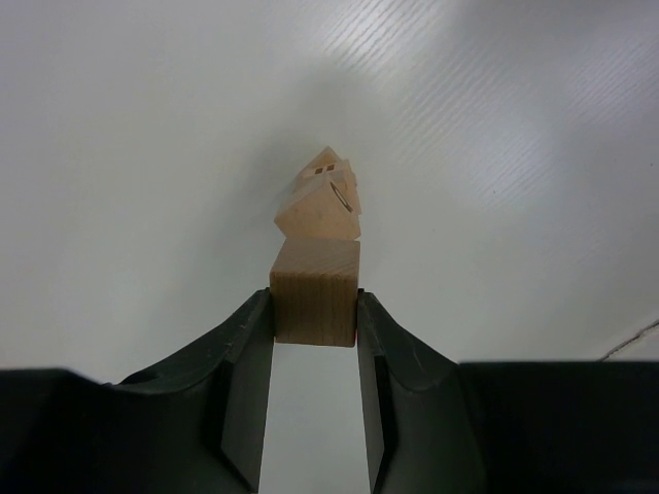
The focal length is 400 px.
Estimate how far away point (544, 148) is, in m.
0.283
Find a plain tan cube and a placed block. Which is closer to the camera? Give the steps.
Plain tan cube: pixel (314, 275), depth ≈ 14.1 cm
Placed block: pixel (316, 211), depth ≈ 18.8 cm
Comparison: 14.1 < 18.8
Answer: plain tan cube
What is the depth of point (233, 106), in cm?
27.4
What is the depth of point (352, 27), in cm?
25.5
